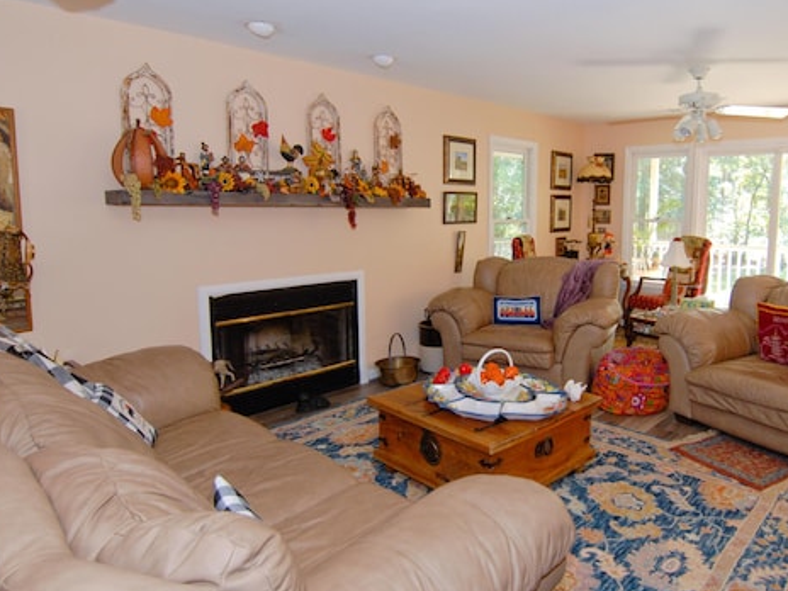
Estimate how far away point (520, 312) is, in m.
4.82
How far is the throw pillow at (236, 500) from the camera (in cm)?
122.0
